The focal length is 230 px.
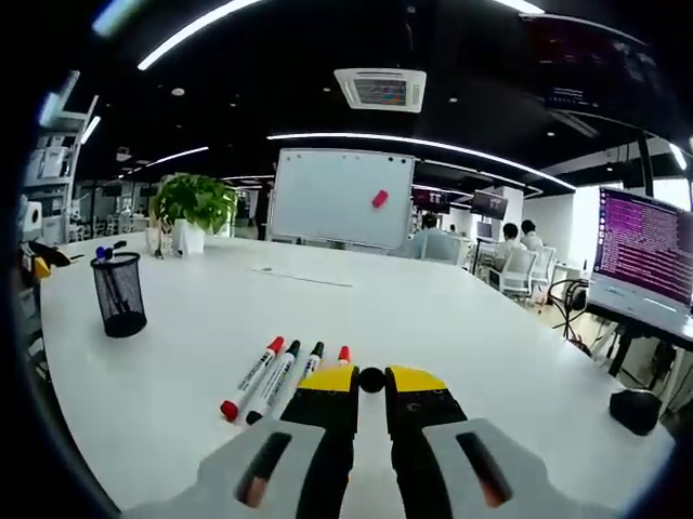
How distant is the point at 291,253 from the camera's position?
2.929 feet

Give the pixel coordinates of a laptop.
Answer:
[644, 254]

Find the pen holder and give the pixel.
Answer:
(119, 294)

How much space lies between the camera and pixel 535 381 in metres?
0.200

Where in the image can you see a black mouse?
(633, 409)

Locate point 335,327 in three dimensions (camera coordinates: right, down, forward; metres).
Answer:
(-0.042, 0.094, 0.332)

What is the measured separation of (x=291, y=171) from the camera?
138.5cm

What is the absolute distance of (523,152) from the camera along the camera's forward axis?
3151mm

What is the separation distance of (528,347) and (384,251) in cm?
118.2

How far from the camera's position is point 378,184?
1.333 m

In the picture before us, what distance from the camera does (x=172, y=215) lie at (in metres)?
0.544

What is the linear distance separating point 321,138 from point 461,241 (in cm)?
336.3

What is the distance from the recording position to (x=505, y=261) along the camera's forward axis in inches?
94.49

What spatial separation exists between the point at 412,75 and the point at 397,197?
5.087 feet

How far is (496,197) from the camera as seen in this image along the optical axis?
114.30 inches

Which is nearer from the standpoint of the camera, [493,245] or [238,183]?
[493,245]

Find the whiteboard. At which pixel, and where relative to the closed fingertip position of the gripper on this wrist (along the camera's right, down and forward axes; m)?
(341,198), offset (-0.145, -0.466, 1.251)

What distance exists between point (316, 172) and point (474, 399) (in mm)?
1452

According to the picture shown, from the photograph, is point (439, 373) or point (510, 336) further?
point (510, 336)

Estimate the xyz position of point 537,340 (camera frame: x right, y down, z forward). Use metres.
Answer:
(0.319, 0.139, 0.310)

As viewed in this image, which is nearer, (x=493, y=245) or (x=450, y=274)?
(x=450, y=274)
